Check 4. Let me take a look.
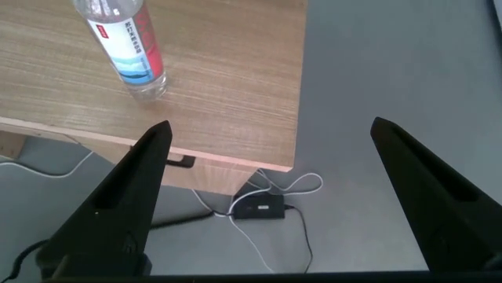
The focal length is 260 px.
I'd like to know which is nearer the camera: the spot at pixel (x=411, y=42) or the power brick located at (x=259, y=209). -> The power brick located at (x=259, y=209)
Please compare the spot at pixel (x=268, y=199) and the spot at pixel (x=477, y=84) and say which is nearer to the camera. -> The spot at pixel (x=268, y=199)
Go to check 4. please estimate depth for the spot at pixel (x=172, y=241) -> Roughly 1000 mm
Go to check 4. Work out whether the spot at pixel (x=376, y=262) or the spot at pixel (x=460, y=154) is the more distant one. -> The spot at pixel (x=460, y=154)
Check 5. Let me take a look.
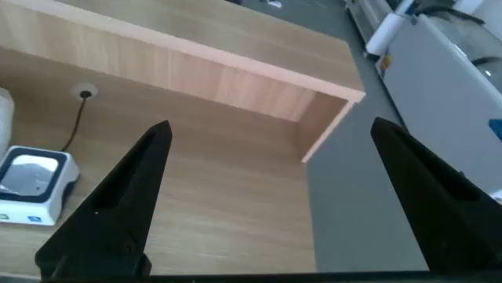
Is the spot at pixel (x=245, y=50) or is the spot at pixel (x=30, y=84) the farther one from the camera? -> The spot at pixel (x=30, y=84)
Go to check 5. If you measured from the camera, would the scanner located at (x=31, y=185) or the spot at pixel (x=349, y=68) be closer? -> The scanner located at (x=31, y=185)
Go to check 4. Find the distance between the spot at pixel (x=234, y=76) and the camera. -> Roughly 393 mm
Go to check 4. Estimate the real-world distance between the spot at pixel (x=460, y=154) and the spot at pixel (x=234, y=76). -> Roughly 1470 mm
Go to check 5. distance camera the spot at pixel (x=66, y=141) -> Roughly 535 mm
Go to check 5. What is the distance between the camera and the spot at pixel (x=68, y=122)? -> Roughly 565 mm
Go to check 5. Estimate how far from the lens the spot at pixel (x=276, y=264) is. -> Roughly 526 mm
